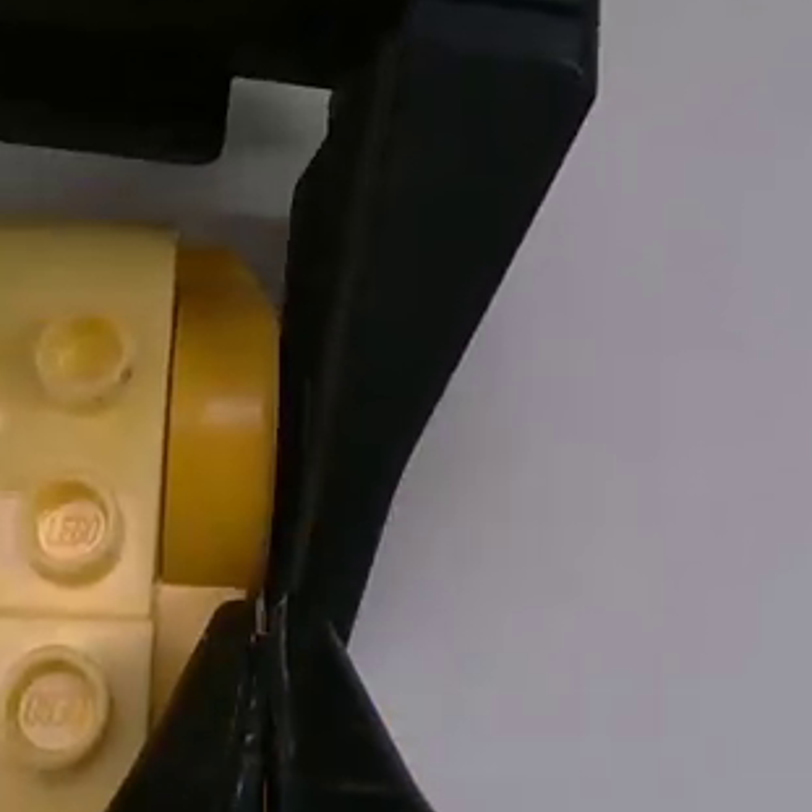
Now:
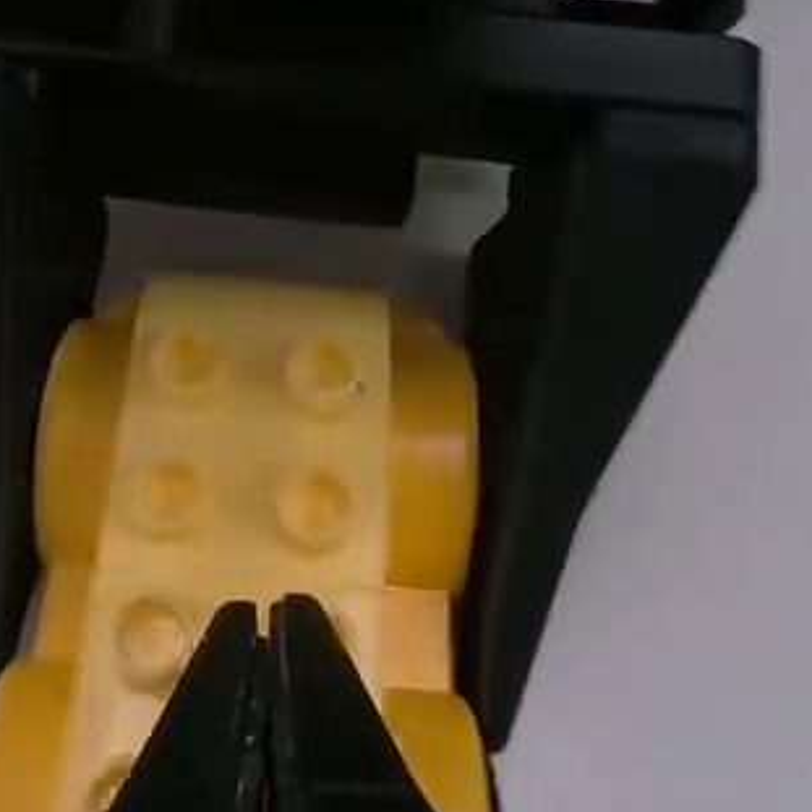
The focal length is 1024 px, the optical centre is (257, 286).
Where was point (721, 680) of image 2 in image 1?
[545, 622]
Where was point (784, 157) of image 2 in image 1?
[621, 92]
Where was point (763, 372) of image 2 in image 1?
[595, 307]
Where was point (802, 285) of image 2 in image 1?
[636, 219]
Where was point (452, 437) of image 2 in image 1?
[234, 377]
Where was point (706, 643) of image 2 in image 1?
[530, 585]
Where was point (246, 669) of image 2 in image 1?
on the gripper
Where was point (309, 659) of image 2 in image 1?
on the gripper
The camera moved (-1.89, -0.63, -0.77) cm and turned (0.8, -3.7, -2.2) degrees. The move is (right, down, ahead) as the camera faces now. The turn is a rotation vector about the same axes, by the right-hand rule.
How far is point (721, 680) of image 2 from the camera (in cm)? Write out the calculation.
Same point in image 1: (545, 622)
Lens distortion: small
With the camera's turn undone = (545, 622) rotated by (-0.8, 3.7, 2.2) degrees = (605, 657)
Parallax in x = 605 − 721 = -116 px
Pixels from centre = 605 − 257 = 348 px
Depth = (focal length × move right − pixels from centre × move ahead) / parallax = (1024 × (-1.89) − 348 × (-0.77)) / (-116) = (-1935.36 − (-267.96)) / (-116) = -1667.4 / (-116) = 14.4 cm
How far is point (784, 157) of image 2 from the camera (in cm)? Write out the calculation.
Same point in image 1: (621, 92)
Lens distortion: small
With the camera's turn undone = (621, 92) rotated by (-0.8, 3.7, 2.2) degrees = (703, 118)
Parallax in x = 703 − 784 = -81 px
Pixels from centre = 703 − 257 = 446 px
Depth = (focal length × move right − pixels from centre × move ahead) / parallax = (1024 × (-1.89) − 446 × (-0.77)) / (-81) = (-1935.36 − (-343.42)) / (-81) = -1591.94 / (-81) = 19.7 cm
